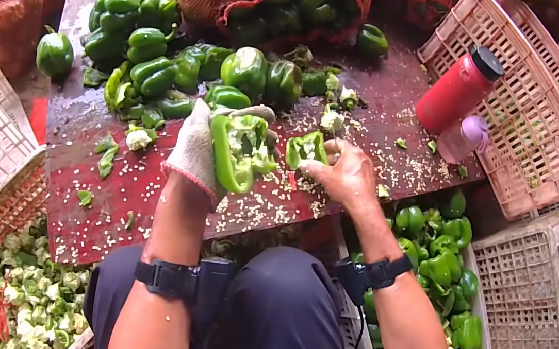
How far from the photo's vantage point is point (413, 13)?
723mm

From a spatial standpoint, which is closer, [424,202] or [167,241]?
[167,241]

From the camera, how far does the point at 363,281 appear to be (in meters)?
0.41

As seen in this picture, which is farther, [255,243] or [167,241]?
[255,243]

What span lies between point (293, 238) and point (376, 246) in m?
0.44

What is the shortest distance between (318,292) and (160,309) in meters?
0.19

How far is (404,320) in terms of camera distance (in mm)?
350

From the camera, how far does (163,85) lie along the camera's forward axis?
0.50 meters

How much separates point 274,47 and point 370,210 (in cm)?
39.3

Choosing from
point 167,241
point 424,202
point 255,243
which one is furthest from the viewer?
point 255,243

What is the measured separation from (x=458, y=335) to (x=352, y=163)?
1.656 feet

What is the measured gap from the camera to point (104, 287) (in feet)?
1.05

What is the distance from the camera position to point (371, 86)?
0.65m

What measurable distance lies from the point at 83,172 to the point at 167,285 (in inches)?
11.14

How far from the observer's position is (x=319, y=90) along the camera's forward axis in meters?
0.60

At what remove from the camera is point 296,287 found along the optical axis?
34.5 cm

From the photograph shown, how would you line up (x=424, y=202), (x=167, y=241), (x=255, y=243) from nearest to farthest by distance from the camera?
(x=167, y=241), (x=424, y=202), (x=255, y=243)

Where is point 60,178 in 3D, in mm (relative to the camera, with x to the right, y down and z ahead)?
(-359, -2, 432)

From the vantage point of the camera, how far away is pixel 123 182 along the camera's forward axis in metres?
0.46

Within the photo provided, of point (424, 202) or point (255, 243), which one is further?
point (255, 243)

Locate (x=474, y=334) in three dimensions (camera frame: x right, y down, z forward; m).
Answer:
(0.451, 0.342, 0.549)

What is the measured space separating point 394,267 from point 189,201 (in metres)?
0.27

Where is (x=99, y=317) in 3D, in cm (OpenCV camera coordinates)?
(-22.2, 17.3, 31.7)
